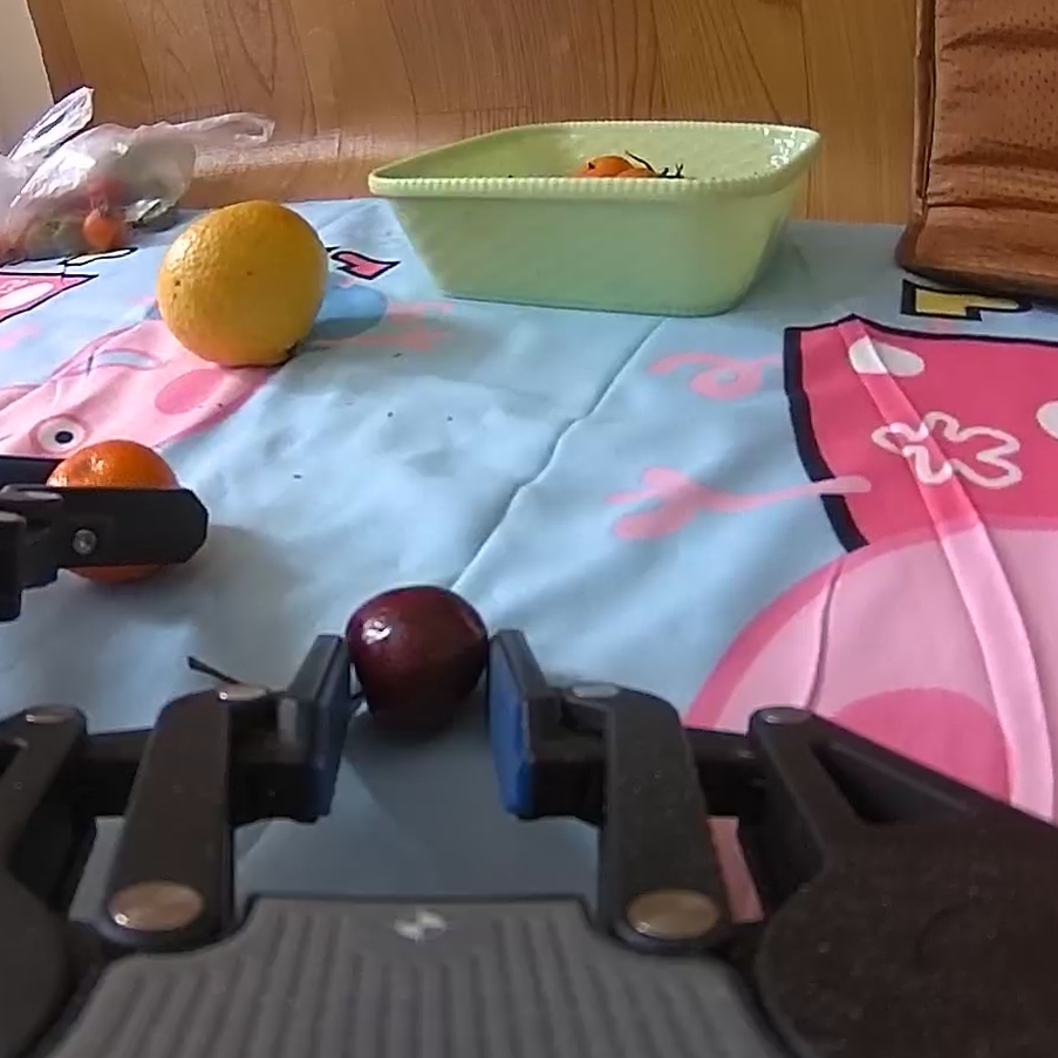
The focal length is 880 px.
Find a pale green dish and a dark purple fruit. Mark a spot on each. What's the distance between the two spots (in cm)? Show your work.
Pale green dish: at (496, 213), depth ≈ 31.9 cm
Dark purple fruit: at (418, 641), depth ≈ 14.2 cm
Difference in the image plane ≈ 12.3 cm
Depth difference = 31.9 - 14.2 = 17.7 cm
Distance = √(difference in the image plane² + depth difference²) = √(12.3² + 17.7²) = 21.6 cm
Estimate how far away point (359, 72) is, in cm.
58.2
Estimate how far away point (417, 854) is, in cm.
13.8
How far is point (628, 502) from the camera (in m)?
0.212
